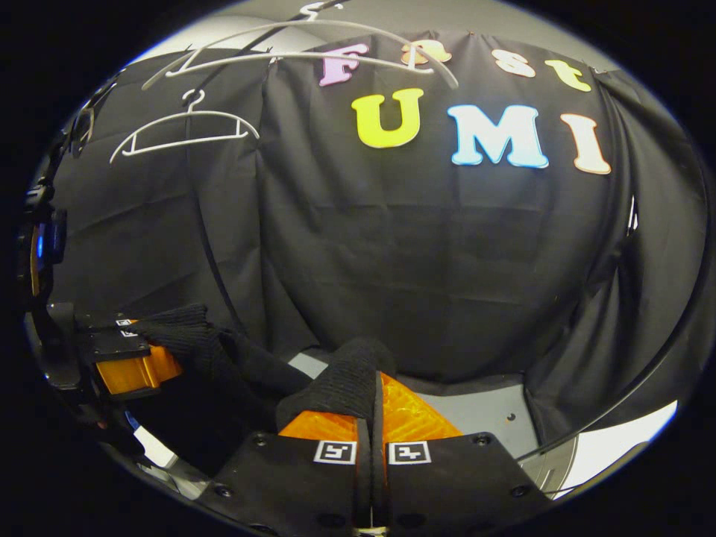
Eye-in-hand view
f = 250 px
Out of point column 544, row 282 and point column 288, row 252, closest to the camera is point column 544, row 282.
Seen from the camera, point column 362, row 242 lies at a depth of 0.869 meters.
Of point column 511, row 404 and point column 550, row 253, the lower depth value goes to point column 550, row 253.
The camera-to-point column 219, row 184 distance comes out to 0.807 meters.
